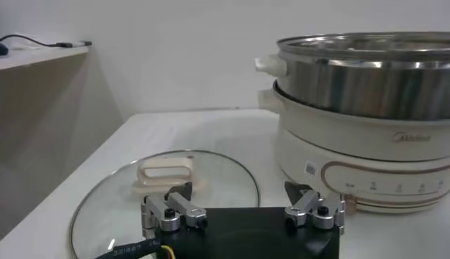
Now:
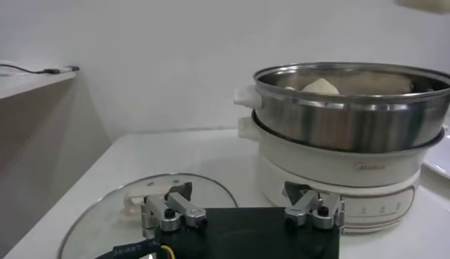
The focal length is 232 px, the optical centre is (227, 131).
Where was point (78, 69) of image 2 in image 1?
[90, 44]
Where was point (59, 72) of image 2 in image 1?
[71, 46]
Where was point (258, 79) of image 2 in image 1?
[282, 45]
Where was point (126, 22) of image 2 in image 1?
out of view
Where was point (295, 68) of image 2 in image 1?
[321, 39]
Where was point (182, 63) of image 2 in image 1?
[197, 38]
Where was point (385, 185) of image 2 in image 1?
[427, 160]
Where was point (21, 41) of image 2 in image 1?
[34, 14]
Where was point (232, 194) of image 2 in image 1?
[251, 172]
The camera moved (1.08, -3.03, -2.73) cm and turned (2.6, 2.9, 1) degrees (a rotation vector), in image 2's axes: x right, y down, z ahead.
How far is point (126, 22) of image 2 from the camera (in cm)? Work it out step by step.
Match in image 1: out of view, so can't triangulate
Depth ≈ 62.0 cm
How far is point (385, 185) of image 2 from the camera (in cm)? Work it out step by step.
Match in image 1: (427, 160)
Lens distortion: small
Corrected for the turn = (427, 160) rotated by (-2.6, -2.9, -1) degrees = (409, 166)
Parallax in x = 409 − 385 = 24 px
Pixels from centre = 409 − 227 = 182 px
Depth = (focal length × move right − pixels from centre × move ahead) ÷ parallax = (232 × 1.08 − 182 × (-2.73)) ÷ 24 = (250.56 − (-496.86)) ÷ 24 = 747.42 ÷ 24 = 31.1 cm
